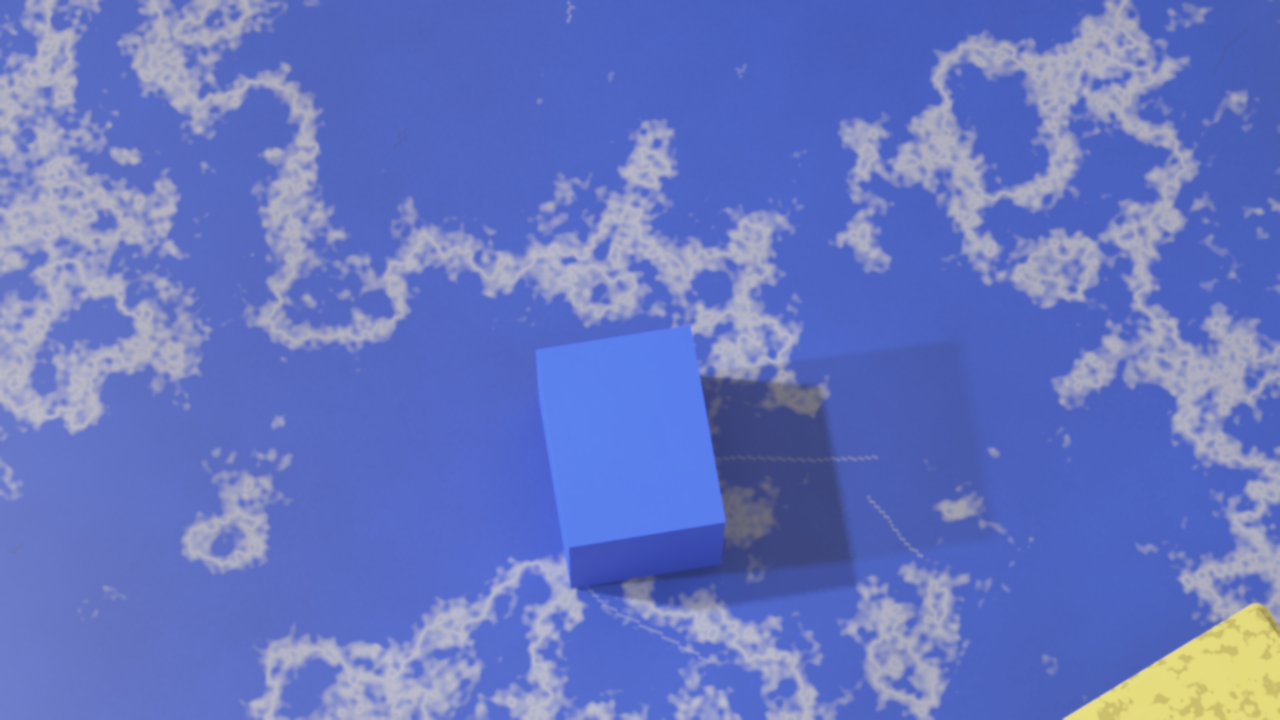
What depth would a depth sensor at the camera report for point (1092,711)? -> 975 mm
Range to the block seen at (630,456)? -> 979 mm
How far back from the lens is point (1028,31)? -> 1052 mm
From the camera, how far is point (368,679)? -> 1010 mm
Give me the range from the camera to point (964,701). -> 1010 mm
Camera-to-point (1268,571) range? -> 1018 mm
